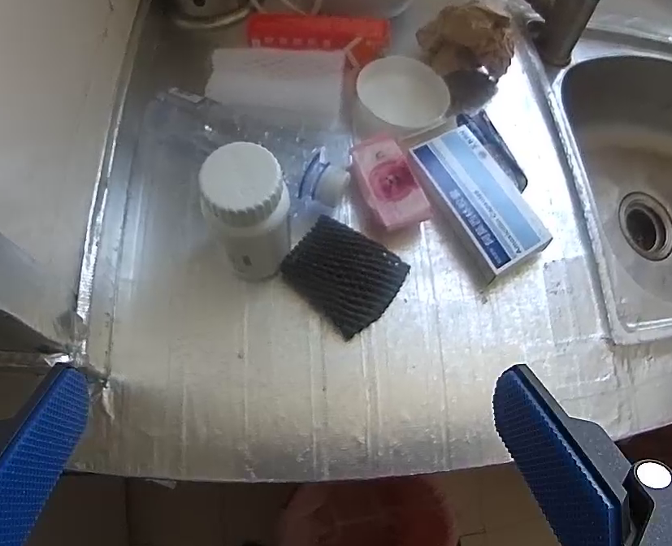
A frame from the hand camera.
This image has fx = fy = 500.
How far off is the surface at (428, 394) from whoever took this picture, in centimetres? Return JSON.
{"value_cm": 36.4}
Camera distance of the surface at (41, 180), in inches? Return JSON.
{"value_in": 10.8}
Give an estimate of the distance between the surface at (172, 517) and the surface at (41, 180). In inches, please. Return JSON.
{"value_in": 38.1}
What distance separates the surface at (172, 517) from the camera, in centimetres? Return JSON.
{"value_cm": 100.0}
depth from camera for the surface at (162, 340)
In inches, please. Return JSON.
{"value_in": 14.5}
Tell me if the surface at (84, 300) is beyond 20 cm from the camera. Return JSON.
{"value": true}
